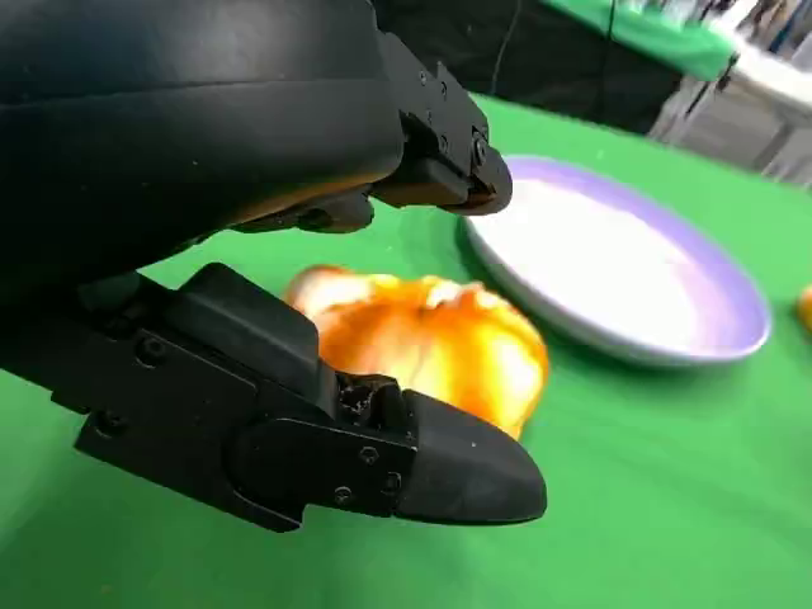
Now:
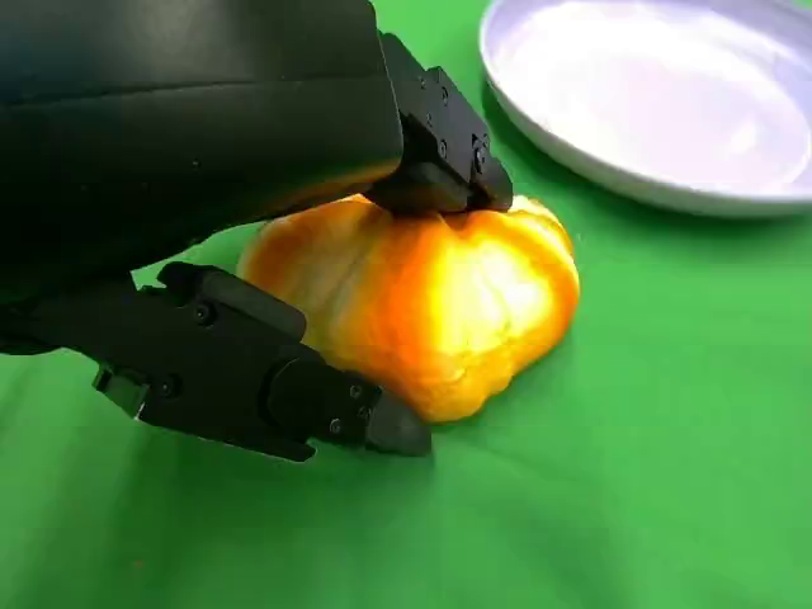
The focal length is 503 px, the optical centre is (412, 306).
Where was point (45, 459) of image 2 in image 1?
[18, 471]
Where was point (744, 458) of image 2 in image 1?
[638, 552]
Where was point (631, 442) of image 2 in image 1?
[555, 528]
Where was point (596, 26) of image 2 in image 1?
[535, 212]
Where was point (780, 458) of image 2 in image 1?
[664, 556]
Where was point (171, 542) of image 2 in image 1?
[143, 567]
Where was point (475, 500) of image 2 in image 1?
[429, 560]
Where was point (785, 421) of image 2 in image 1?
[667, 528]
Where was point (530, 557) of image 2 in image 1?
out of view
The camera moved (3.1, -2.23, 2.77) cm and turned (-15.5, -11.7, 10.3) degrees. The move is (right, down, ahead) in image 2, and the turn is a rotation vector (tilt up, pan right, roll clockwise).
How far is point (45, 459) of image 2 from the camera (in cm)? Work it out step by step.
Same point in image 1: (18, 471)
Lens distortion: small
With the camera's turn undone = (18, 471) rotated by (15.5, 11.7, -10.3) degrees = (197, 367)
Parallax in x = 197 − 45 = 152 px
Pixels from centre = 197 − 412 = -215 px
Depth = (focal length × move right − pixels from centre × move ahead) / parallax = (503 × 3.1 − (-215) × 2.77) / 152 = (1559.3 − (-595.55)) / 152 = 2154.85 / 152 = 14.2 cm
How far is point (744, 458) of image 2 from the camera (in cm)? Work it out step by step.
Same point in image 1: (638, 552)
Lens distortion: small
With the camera's turn undone = (638, 552) rotated by (15.5, 11.7, -10.3) degrees = (781, 366)
Parallax in y = 366 − 458 = -92 px
Pixels from centre = 366 − 306 = 60 px
Depth = (focal length × move down − pixels from centre × move ahead) / parallax = (503 × (-2.23) − 60 × 2.77) / (-92) = (-1121.69 − 166.2) / (-92) = -1287.89 / (-92) = 14.0 cm
